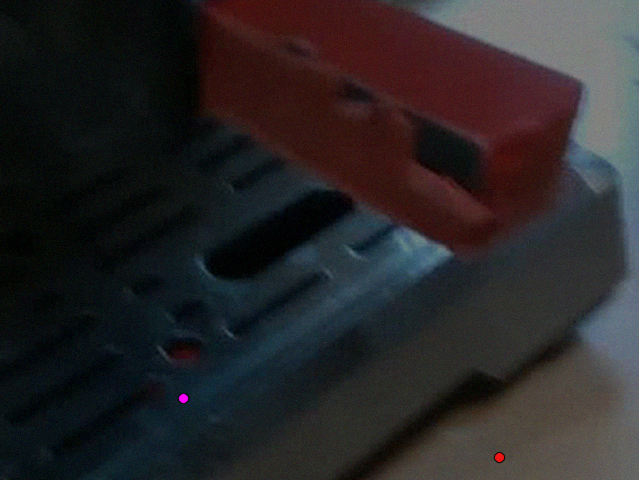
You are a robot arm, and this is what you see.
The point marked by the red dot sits 14.8 inches from the camera.
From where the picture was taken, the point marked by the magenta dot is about 12.3 inches away.
